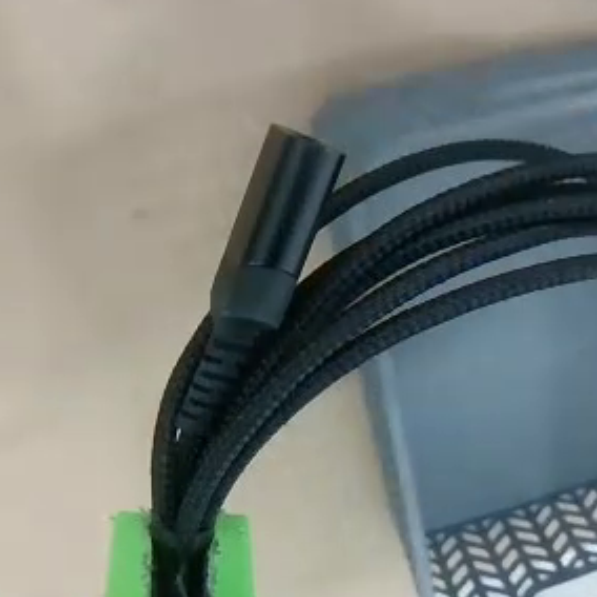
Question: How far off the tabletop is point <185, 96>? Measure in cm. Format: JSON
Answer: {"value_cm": 0.0}

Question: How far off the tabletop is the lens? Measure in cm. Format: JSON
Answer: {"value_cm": 34.3}

